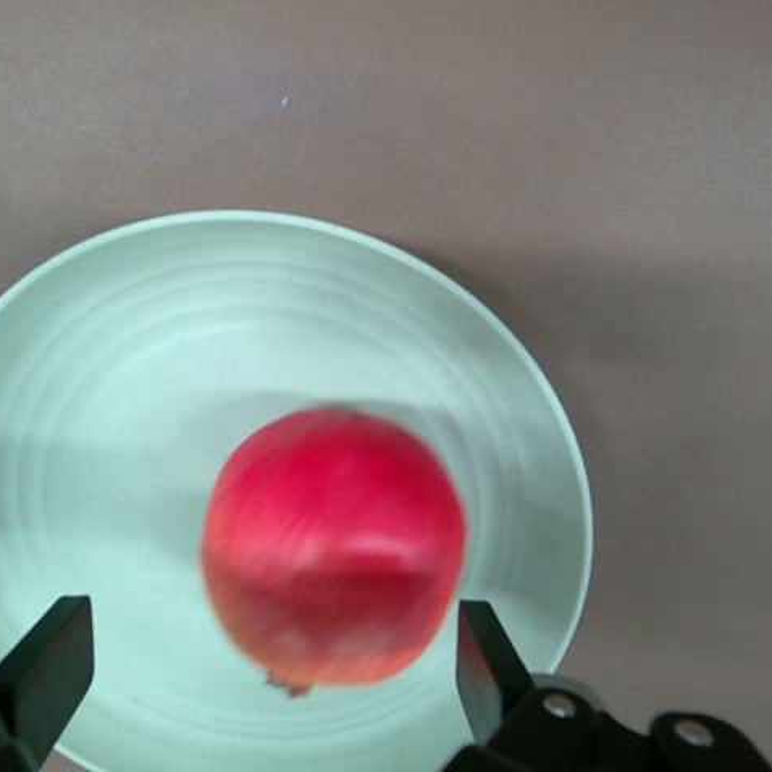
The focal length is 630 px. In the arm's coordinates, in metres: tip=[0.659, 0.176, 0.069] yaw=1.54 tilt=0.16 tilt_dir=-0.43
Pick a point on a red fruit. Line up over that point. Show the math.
Red fruit: at (335, 530)
Spot straight below the gripper: (283, 603)
Gap right in the image ≈ 0.013 m
Gap up in the image ≈ 0.020 m
Image right, in the arm's axes = (cos(yaw), sin(yaw)) = (cos(1.54), sin(1.54)) = (0.031, 1.000)
Image up, in the arm's axes = (-sin(yaw), cos(yaw)) = (-1.000, 0.031)
Move = gap right × image right + gap up × image up = 0.013 × (0.031, 1.000) + 0.020 × (-1.000, 0.031) = (-0.020, 0.014) m
Goal = tip + move = (0.659, 0.176) + (-0.020, 0.014) = (0.639, 0.190) m
Length of the move = √((-0.020)² + 0.014²) = 0.024 m
Lined up to begin with (within 0.02 m)? 0.024 ≥ 0.02, so no
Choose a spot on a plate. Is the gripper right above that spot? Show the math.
Plate: at (89, 409)
Spot straight below the gripper: (283, 603)
Gap right in the image ≈ -0.073 m
Gap up in the image ≈ 0.038 m
Image right, in the arm's axes = (cos(yaw), sin(yaw)) = (cos(1.54), sin(1.54)) = (0.031, 1.000)
Image up, in the arm's axes = (-sin(yaw), cos(yaw)) = (-1.000, 0.031)
Move = gap right × image right + gap up × image up = -0.073 × (0.031, 1.000) + 0.038 × (-1.000, 0.031) = (-0.040, -0.072) m
Goal = tip + move = (0.659, 0.176) + (-0.040, -0.072) = (0.619, 0.104) m
Length of the move = √((-0.040)² + (-0.072)²) = 0.082 m
Lined up (within 0.02 m)? 0.082 ≥ 0.02, so no
